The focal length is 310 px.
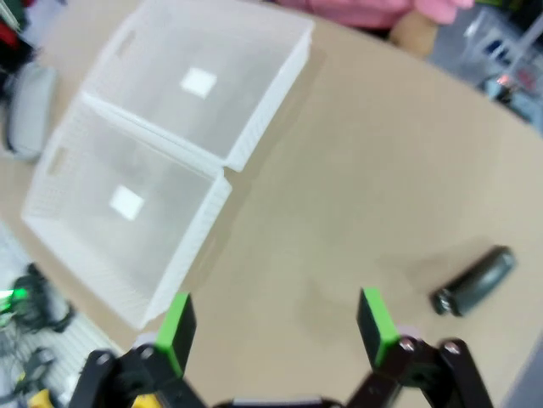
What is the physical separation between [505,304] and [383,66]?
37.1cm

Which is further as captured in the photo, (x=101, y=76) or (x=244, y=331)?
(x=101, y=76)

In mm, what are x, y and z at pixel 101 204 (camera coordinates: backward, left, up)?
(-434, 269, 9)

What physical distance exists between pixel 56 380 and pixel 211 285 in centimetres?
61.5

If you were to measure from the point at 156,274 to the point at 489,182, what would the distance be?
1.558 feet

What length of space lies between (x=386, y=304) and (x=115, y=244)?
38.9 cm

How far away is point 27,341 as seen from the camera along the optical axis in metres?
0.58

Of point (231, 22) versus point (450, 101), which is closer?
point (450, 101)

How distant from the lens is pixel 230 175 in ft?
1.32

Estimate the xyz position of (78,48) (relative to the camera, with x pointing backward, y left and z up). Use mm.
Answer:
(-504, 416, 346)

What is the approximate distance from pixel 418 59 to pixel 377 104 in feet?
0.35

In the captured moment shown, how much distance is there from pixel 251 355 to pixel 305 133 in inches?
11.75

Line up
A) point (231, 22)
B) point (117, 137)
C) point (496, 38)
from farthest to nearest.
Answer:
point (496, 38)
point (117, 137)
point (231, 22)

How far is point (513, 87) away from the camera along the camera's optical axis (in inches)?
30.33

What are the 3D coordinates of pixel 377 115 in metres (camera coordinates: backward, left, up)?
(-0.378, -0.140, 0.125)

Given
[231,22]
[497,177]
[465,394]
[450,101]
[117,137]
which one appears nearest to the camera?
[465,394]

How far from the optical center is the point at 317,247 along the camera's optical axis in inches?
14.63

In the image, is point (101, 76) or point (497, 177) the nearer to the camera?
point (497, 177)

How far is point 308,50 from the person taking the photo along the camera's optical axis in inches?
14.82

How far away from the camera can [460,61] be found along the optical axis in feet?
4.12

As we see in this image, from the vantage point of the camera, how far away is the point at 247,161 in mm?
401

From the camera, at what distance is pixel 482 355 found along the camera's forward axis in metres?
0.31

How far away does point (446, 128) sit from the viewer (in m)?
0.36
